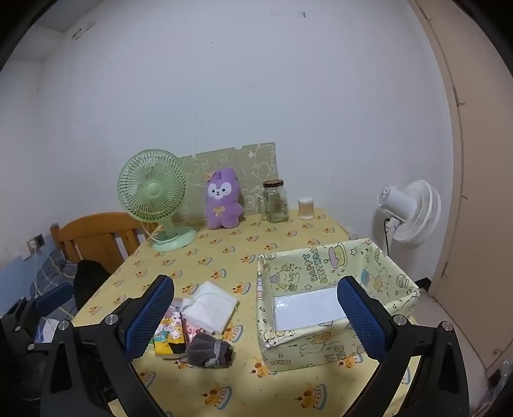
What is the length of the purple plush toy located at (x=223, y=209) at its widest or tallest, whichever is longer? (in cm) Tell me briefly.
I'd guess 22.1 cm.
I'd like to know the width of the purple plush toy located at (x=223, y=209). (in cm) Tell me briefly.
Around 12.0 cm across.
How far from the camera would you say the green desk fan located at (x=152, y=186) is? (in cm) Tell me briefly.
Roughly 48.0 cm from the viewpoint.
